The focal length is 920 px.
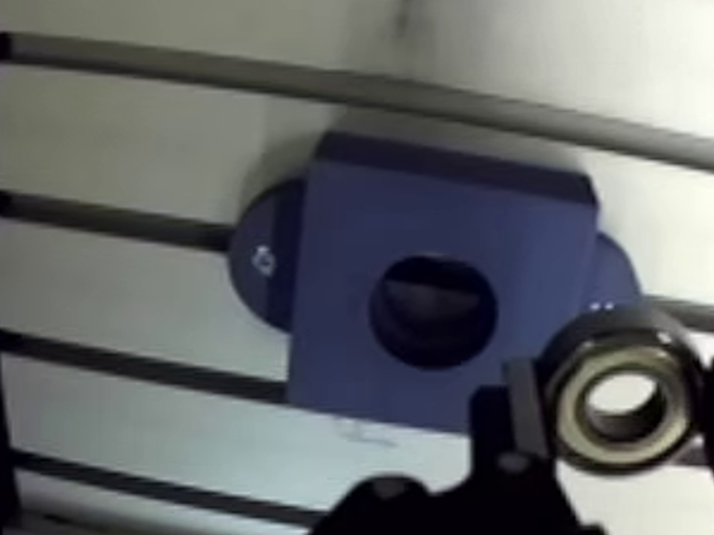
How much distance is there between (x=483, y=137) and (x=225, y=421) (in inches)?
4.95

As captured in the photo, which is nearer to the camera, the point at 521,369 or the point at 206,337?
the point at 521,369

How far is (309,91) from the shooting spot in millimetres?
255

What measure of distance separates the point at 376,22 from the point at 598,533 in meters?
0.164

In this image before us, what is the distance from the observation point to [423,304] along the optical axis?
9.90 inches

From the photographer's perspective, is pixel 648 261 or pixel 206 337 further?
pixel 206 337

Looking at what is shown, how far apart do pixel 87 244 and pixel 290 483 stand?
0.341 ft

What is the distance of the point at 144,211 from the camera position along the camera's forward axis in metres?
0.268

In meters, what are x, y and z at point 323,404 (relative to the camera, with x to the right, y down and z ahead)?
(-0.010, 0.039, 0.258)

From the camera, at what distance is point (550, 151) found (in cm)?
24.7

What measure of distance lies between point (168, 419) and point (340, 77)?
127 mm

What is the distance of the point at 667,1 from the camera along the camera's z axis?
22.5cm

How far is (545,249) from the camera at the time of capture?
0.231 meters

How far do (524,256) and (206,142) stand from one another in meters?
0.095

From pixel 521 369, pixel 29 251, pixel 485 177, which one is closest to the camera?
pixel 521 369

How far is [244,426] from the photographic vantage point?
0.297 meters

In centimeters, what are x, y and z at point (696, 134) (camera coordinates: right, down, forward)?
(9.2, -3.7, 23.7)

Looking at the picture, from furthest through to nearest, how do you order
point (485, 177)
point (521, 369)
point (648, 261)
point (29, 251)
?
point (29, 251) > point (648, 261) > point (485, 177) > point (521, 369)

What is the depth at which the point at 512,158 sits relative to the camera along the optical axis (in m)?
0.249

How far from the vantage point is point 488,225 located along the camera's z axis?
231 millimetres

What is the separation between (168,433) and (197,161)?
0.097 meters

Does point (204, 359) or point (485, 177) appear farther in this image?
point (204, 359)

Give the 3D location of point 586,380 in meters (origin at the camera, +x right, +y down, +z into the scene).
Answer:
(0.043, 0.022, 0.170)
